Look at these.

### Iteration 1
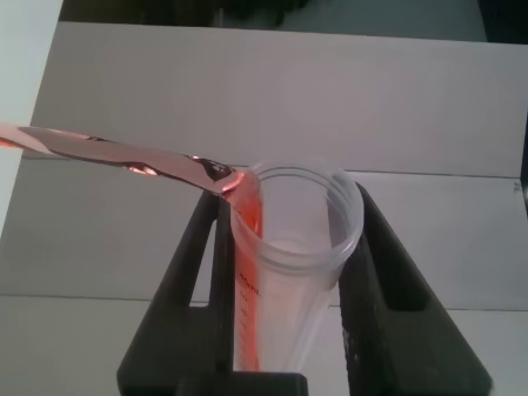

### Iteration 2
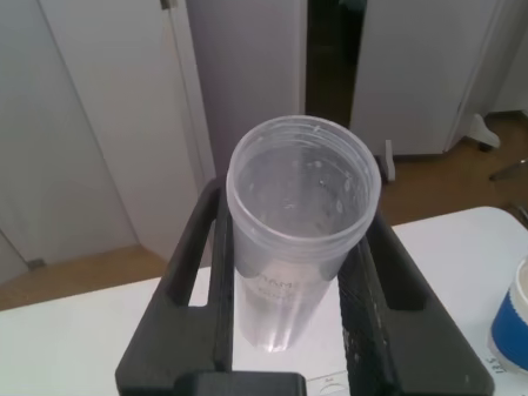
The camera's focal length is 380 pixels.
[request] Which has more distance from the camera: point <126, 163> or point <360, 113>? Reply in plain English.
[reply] The farther one is point <360, 113>.
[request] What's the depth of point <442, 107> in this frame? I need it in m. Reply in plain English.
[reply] About 1.44 m.
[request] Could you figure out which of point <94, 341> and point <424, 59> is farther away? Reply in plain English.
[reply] That's point <424, 59>.
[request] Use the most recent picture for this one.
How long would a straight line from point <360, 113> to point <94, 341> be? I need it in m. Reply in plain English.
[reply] Just about 1.29 m.
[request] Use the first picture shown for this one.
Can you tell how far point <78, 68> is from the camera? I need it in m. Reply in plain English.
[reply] Maybe 1.13 m.
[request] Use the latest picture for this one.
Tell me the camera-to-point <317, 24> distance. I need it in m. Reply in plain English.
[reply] Estimated at 2.45 m.
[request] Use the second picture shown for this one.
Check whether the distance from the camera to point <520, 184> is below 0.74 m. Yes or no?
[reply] no
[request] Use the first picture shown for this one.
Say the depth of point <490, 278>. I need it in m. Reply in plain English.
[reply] 1.17 m, roughly.
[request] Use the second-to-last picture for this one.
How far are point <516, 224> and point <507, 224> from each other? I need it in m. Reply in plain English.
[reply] That's roughly 0.03 m.
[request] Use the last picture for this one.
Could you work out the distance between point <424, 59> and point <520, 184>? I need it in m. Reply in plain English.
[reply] I get 0.63 m.
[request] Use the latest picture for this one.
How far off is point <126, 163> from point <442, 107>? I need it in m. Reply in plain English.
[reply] My estimate is 1.14 m.
